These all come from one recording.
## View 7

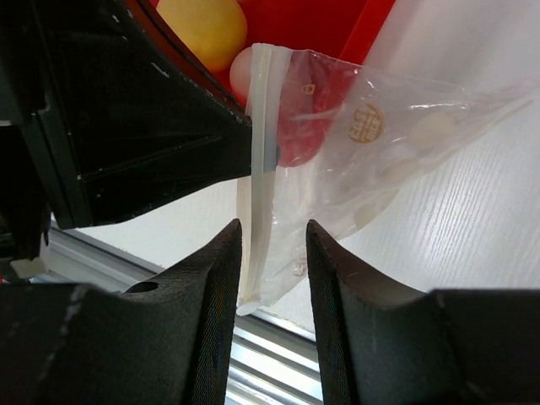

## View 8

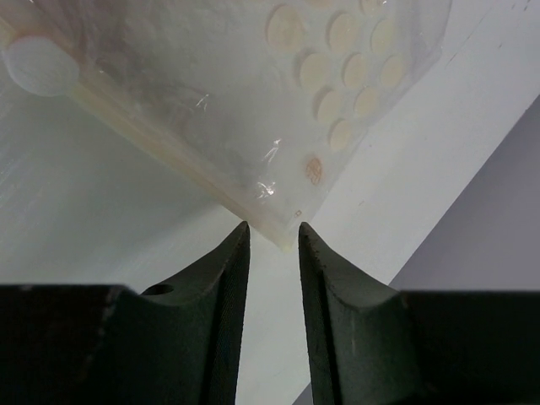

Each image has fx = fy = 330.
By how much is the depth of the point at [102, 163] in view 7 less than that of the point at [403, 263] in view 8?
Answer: 27.8 centimeters
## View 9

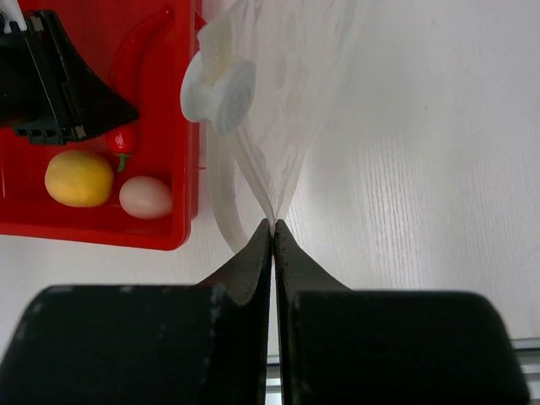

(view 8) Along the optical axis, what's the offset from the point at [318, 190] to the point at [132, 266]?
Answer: about -5.7 centimeters
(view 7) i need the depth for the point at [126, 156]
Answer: about 10.1 centimeters
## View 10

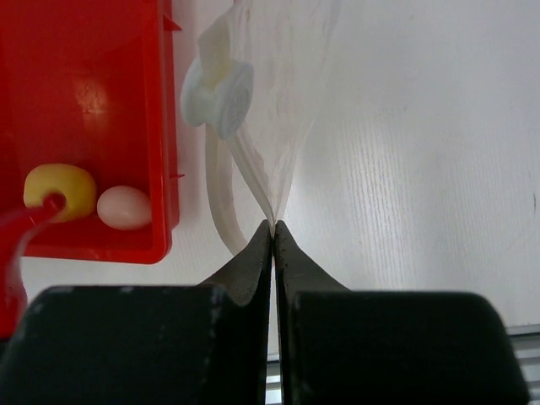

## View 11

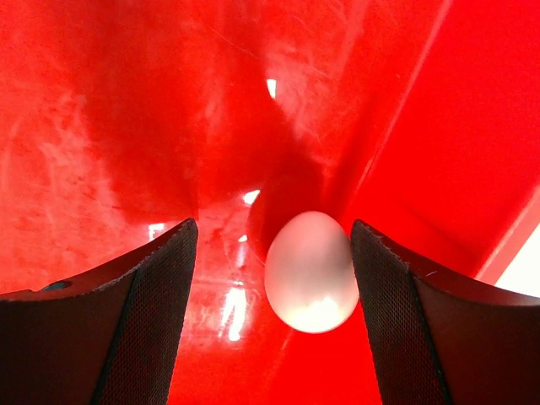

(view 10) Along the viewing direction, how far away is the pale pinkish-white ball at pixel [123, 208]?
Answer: about 33.2 centimeters
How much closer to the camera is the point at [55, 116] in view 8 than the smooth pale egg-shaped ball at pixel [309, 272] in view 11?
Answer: 3.5 centimeters
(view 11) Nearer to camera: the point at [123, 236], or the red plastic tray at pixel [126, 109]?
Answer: the red plastic tray at pixel [126, 109]
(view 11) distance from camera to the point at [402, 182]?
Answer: about 15.4 centimeters
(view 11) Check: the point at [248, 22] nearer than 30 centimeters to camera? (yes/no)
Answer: yes
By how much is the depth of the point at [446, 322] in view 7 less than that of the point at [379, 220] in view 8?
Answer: 25.2 centimeters
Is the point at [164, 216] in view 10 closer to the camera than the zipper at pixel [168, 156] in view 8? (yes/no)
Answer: no
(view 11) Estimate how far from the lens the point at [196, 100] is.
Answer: about 13.4 centimeters
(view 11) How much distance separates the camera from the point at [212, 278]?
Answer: about 17.7 centimeters
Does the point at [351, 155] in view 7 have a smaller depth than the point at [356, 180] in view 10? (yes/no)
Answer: yes
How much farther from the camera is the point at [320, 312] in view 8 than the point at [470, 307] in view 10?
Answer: 4.5 centimeters
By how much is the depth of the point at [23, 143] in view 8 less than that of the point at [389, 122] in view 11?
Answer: 5.7 centimeters
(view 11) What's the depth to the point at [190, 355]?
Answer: about 19.8 centimeters
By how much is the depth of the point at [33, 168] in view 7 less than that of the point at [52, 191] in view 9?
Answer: 25.3 centimeters
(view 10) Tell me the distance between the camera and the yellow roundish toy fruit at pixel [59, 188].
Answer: about 32.2 centimeters
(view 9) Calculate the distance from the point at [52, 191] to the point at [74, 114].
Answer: about 11.0 centimeters
